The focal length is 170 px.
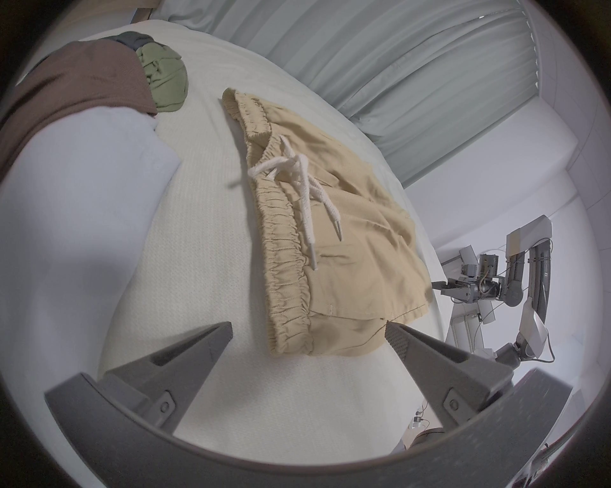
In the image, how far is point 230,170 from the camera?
135 mm

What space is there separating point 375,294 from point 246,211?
0.165 metres

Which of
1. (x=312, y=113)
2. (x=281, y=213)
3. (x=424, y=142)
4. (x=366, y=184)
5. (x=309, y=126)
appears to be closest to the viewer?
(x=281, y=213)

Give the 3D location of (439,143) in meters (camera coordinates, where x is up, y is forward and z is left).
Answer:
(1.082, 1.283, -1.436)

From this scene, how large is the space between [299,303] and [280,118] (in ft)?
0.625

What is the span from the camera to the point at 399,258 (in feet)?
0.946

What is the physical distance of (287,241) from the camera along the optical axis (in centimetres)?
12.2

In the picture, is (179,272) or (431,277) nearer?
(179,272)

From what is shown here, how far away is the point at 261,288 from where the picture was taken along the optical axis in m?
0.107

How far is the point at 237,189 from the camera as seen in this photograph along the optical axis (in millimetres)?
131

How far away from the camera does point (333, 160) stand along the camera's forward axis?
0.640 ft

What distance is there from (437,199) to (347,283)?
2223 mm

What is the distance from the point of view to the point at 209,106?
15.1cm

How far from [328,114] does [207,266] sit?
78.3 centimetres

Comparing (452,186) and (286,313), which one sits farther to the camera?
(452,186)

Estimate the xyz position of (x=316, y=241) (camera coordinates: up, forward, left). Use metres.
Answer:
(0.002, 0.138, -0.010)

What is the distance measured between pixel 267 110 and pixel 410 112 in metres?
1.564

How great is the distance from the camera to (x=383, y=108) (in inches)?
38.92

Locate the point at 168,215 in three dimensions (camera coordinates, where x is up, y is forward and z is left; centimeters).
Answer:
(1.9, 8.7, 8.8)

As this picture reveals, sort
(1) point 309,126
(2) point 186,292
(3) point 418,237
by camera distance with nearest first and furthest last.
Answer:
(2) point 186,292 < (1) point 309,126 < (3) point 418,237

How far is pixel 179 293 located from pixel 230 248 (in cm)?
4.3

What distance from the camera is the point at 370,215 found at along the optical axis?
0.231 metres

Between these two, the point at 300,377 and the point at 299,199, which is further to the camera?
the point at 299,199
